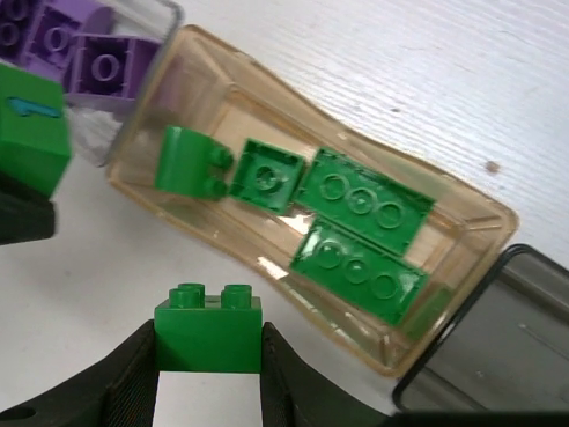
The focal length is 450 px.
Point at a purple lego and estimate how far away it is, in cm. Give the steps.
Location: (109, 64)
Edges: (103, 110), (118, 36)
Apparent size = sqrt((118 - 103)^2 + (110 - 36)^2) = 76 px
True size: about 3.8 cm
Depth = focal length * true size / apparent size = 450 * 3.8 / 76 = 22.5 cm
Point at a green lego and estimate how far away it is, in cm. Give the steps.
Location: (207, 333)
Edges: (155, 327), (261, 329)
Apparent size = sqrt((261 - 155)^2 + (329 - 327)^2) = 106 px
True size: about 3.1 cm
Depth = focal length * true size / apparent size = 450 * 3.1 / 106 = 13.2 cm
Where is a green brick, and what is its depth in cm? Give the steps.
Location: (363, 200)
Edges: (307, 173), (418, 228)
Apparent size = sqrt((418 - 307)^2 + (228 - 173)^2) = 124 px
True size: about 6.3 cm
Depth = focal length * true size / apparent size = 450 * 6.3 / 124 = 22.9 cm
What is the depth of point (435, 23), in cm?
22.4
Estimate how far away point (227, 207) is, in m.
0.264
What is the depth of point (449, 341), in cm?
23.5
